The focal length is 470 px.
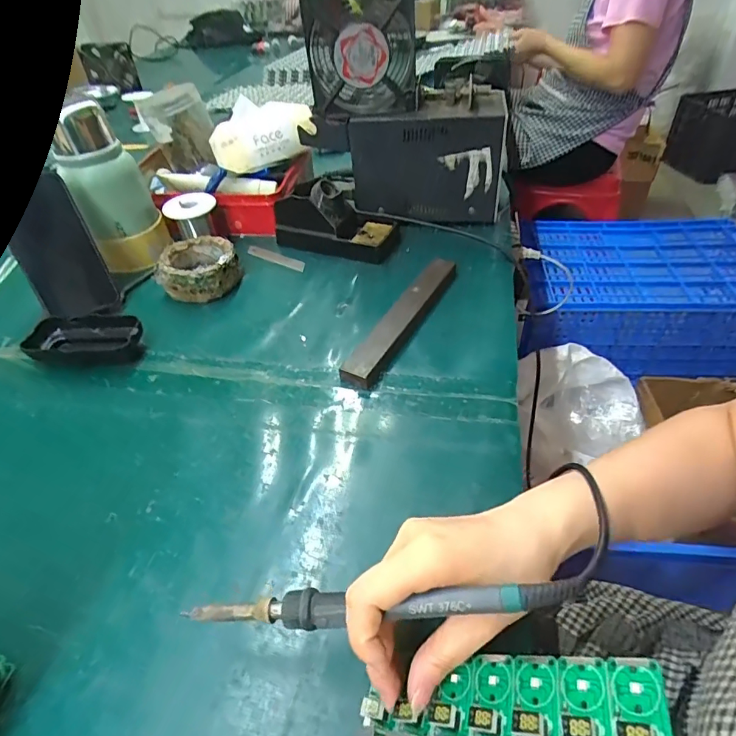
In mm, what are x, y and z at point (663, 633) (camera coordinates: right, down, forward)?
(211, 189, 328)

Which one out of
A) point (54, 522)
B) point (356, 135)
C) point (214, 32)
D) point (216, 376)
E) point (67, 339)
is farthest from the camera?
point (214, 32)

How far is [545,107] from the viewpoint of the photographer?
1.202m

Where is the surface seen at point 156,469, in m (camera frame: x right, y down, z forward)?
(-0.170, 0.082, 0.383)

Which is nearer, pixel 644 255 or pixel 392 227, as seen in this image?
pixel 392 227

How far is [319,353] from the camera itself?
18.50 inches

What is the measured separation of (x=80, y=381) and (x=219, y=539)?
23.4 centimetres

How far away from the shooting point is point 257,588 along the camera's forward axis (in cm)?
31.1

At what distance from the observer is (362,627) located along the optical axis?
8.56 inches

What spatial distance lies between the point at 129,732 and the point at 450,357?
35.0cm

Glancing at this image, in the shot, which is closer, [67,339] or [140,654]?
[140,654]

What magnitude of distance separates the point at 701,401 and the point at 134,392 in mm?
1080

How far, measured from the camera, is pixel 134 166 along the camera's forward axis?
552 mm

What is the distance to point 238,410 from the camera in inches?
16.66

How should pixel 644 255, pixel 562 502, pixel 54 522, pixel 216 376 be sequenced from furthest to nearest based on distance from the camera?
1. pixel 644 255
2. pixel 216 376
3. pixel 54 522
4. pixel 562 502

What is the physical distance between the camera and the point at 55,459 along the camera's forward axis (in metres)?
0.395

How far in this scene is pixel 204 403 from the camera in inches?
16.98

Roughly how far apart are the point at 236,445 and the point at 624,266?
1.049 m

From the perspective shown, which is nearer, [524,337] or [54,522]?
[54,522]

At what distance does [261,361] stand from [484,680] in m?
0.328

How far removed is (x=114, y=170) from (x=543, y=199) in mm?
1187

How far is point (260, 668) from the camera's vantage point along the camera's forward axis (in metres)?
0.277

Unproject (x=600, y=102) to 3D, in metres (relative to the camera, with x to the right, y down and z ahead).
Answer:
(0.608, -0.693, 1.208)
